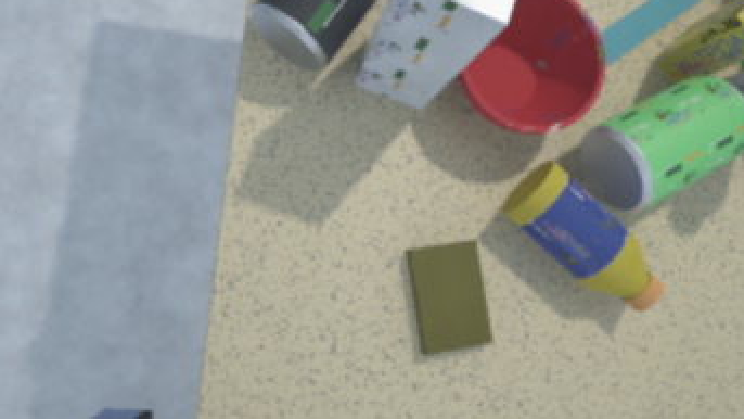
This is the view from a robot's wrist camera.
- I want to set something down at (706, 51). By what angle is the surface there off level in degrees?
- approx. 90 deg
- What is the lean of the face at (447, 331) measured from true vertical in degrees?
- approx. 90 deg
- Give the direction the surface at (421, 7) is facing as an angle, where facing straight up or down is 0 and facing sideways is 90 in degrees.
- approx. 90 deg
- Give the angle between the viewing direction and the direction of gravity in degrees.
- approx. 12 deg
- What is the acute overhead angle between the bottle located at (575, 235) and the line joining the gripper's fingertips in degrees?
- approx. 39 deg
